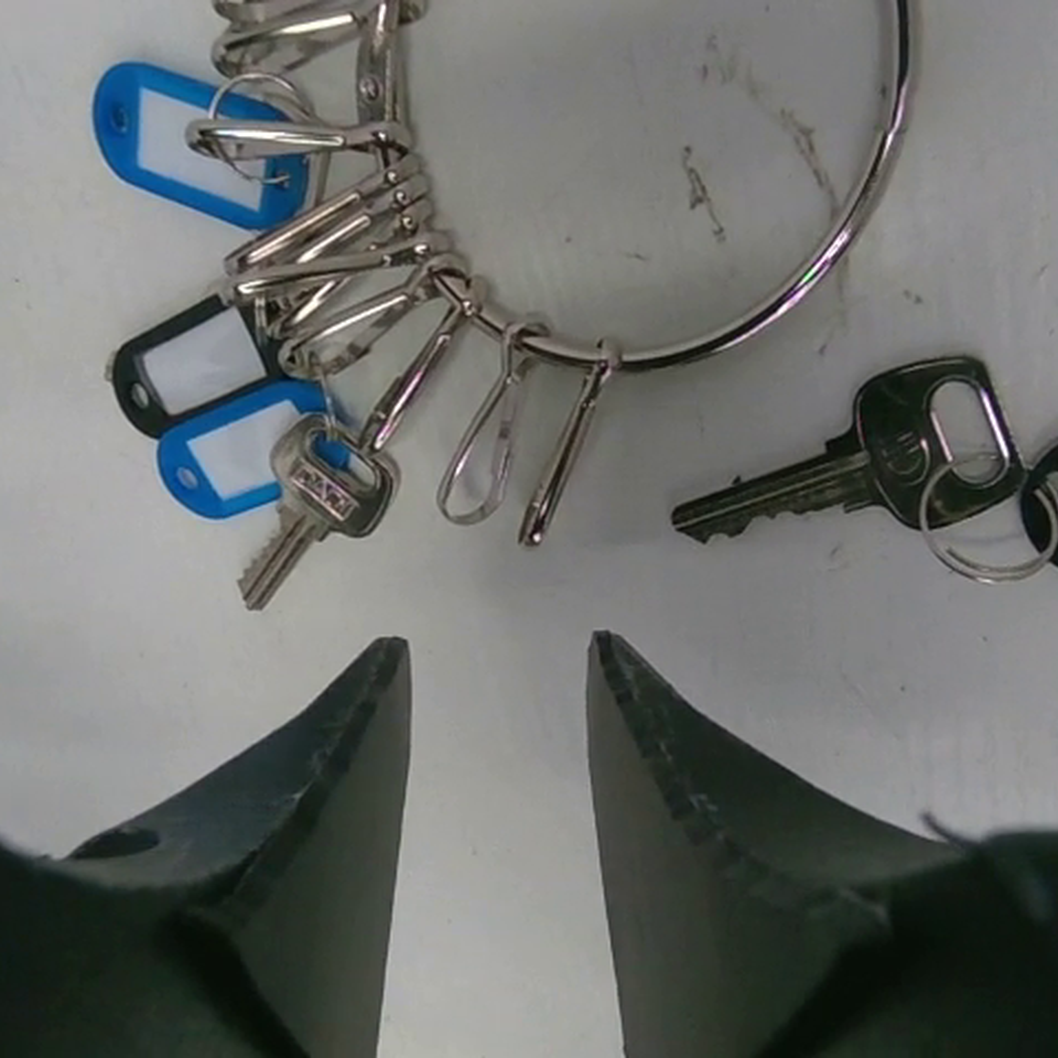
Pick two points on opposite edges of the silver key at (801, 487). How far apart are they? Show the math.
Physical size ≈ 5.1 cm
Endpoints: (677, 529), (1003, 421)
Apparent size = √((1003 - 677)² + (529 - 421)²) = 343 px
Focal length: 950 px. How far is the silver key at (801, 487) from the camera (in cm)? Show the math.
Depth = focal length · physical size / apparent size = 950 · 5.1 / 343 = 14.1 cm
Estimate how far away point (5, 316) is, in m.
0.214
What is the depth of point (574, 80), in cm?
14.5
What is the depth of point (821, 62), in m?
0.130
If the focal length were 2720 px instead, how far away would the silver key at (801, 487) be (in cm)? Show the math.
Depth = focal length · physical size / apparent size = 2720 · 5.1 / 343 = 40.4 cm
